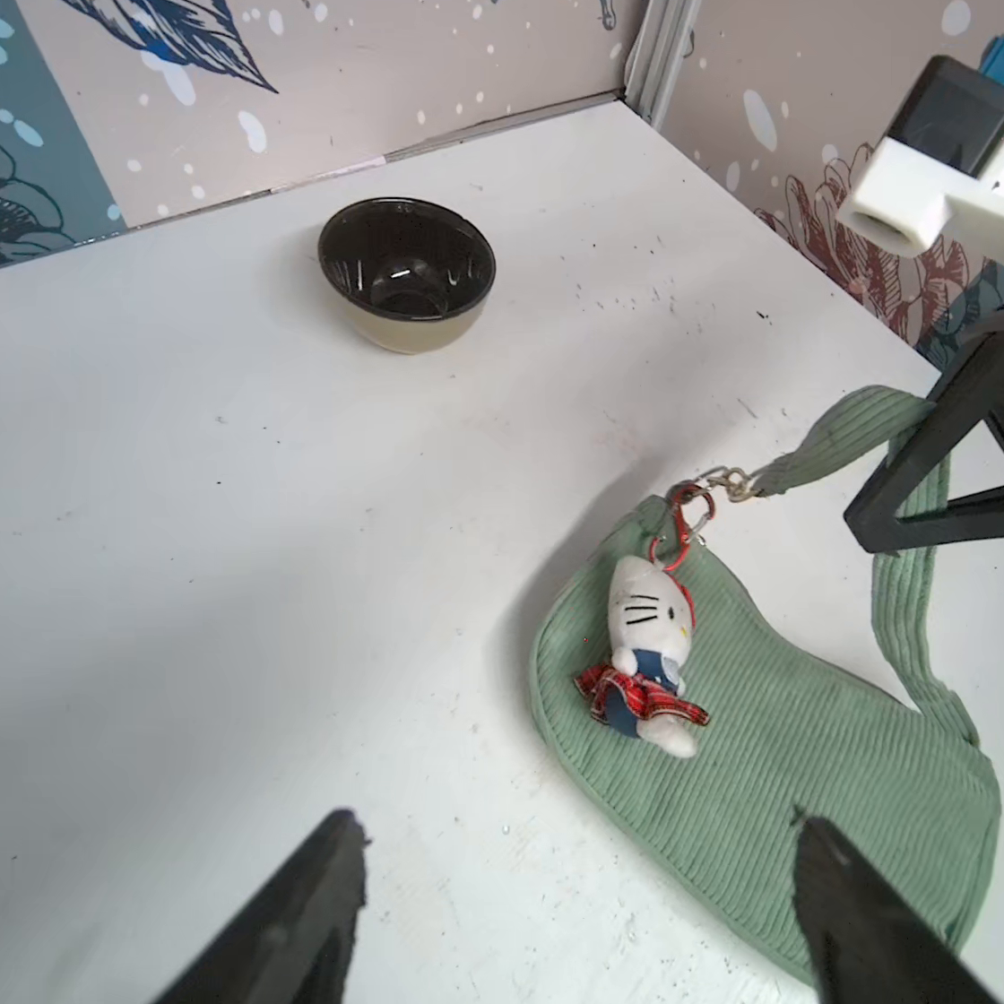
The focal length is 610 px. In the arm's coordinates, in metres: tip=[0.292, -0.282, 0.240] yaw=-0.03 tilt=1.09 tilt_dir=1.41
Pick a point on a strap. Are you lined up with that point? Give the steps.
Strap: at (873, 418)
Spot straight below the gripper: (464, 909)
Gap right in the image ≈ 0.119 m
Gap up in the image ≈ 0.139 m
Image right, in the arm's axes = (cos(yaw), sin(yaw)) = (cos(-0.03), sin(-0.03)) = (1.000, -0.030)
Image up, in the arm's axes = (-sin(yaw), cos(yaw)) = (0.030, 1.000)
Move = gap right × image right + gap up × image up = 0.119 × (1.000, -0.030) + 0.139 × (0.030, 1.000) = (0.123, 0.135) m
Goal = tip + move = (0.292, -0.282) + (0.123, 0.135) = (0.415, -0.147) m
Length of the move = √(0.123² + 0.135²) = 0.183 m
Lined up (within 0.02 m)? 0.183 ≥ 0.02, so no
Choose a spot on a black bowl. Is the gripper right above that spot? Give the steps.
Black bowl: at (407, 261)
Spot straight below the gripper: (464, 909)
Gap right in the image ≈ -0.085 m
Gap up in the image ≈ 0.365 m
Image right, in the arm's axes = (cos(yaw), sin(yaw)) = (cos(-0.03), sin(-0.03)) = (1.000, -0.030)
Image up, in the arm's axes = (-sin(yaw), cos(yaw)) = (0.030, 1.000)
Move = gap right × image right + gap up × image up = -0.085 × (1.000, -0.030) + 0.365 × (0.030, 1.000) = (-0.074, 0.368) m
Goal = tip + move = (0.292, -0.282) + (-0.074, 0.368) = (0.218, 0.086) m
Length of the move = √((-0.074)² + 0.368²) = 0.375 m
Lined up (within 0.02 m)? 0.375 ≥ 0.02, so no
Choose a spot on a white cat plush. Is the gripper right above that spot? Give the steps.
White cat plush: at (652, 616)
Spot straight below the gripper: (464, 909)
Gap right in the image ≈ 0.075 m
Gap up in the image ≈ 0.114 m
Image right, in the arm's axes = (cos(yaw), sin(yaw)) = (cos(-0.03), sin(-0.03)) = (1.000, -0.030)
Image up, in the arm's axes = (-sin(yaw), cos(yaw)) = (0.030, 1.000)
Move = gap right × image right + gap up × image up = 0.075 × (1.000, -0.030) + 0.114 × (0.030, 1.000) = (0.078, 0.112) m
Goal = tip + move = (0.292, -0.282) + (0.078, 0.112) = (0.370, -0.170) m
Length of the move = √(0.078² + 0.112²) = 0.136 m
Lined up (within 0.02 m)? 0.136 ≥ 0.02, so no
